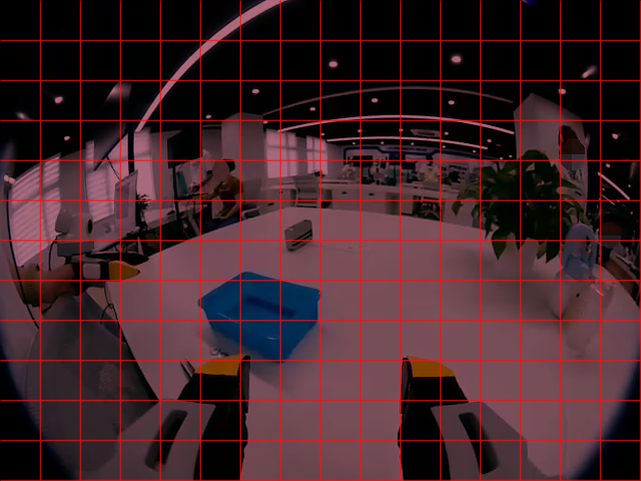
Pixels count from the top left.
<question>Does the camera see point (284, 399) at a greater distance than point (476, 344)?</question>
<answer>No.</answer>
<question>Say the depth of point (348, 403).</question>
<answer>7.5 inches.</answer>
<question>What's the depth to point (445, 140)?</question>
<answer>168.9 inches.</answer>
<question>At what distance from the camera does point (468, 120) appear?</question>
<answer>123.5 inches.</answer>
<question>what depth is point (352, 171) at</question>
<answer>200.0 inches.</answer>
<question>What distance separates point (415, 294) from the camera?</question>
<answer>15.1 inches.</answer>
